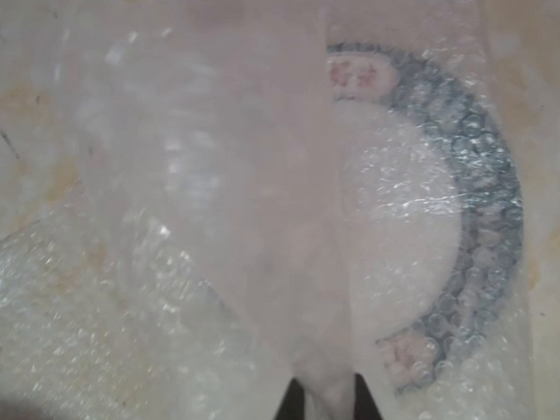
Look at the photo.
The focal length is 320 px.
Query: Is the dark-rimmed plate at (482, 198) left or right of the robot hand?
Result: I'd say right.
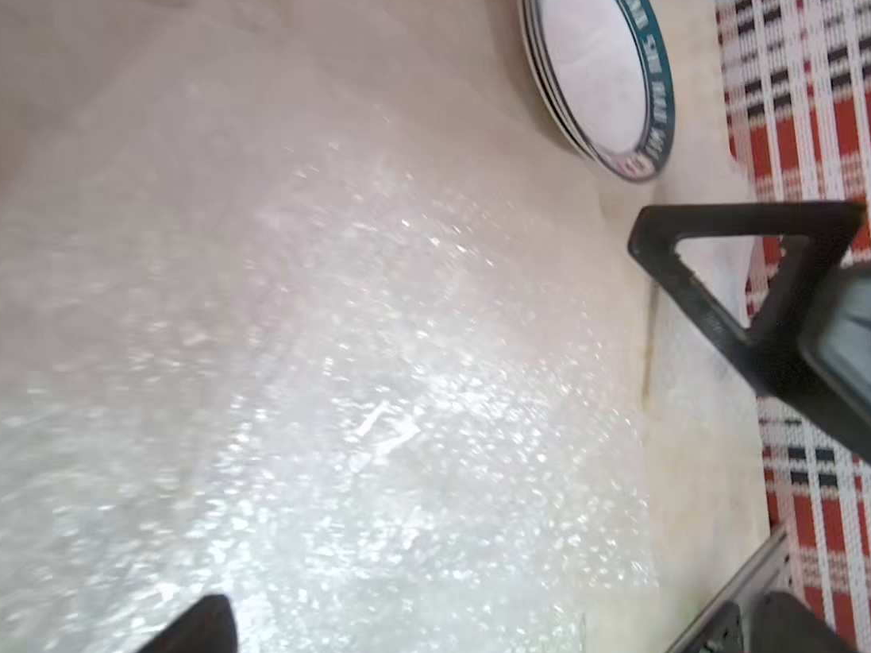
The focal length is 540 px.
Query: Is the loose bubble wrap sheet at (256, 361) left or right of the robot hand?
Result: I'd say left.
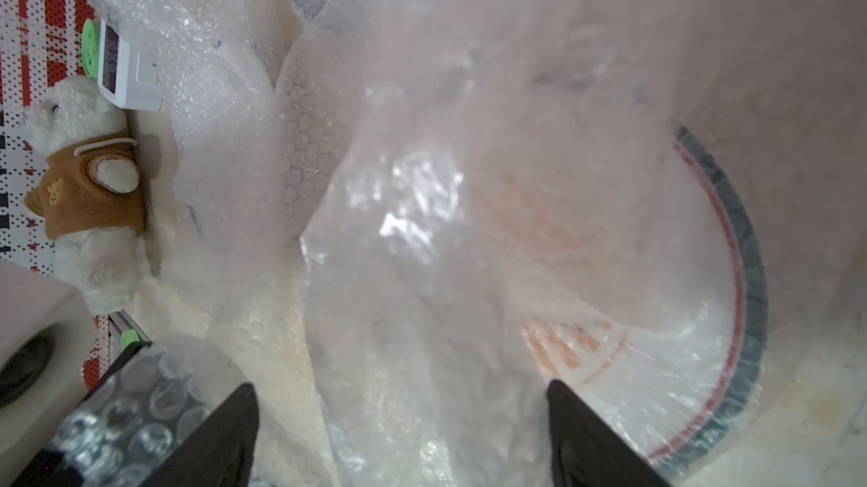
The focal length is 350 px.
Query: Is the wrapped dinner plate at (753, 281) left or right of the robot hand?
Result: I'd say right.
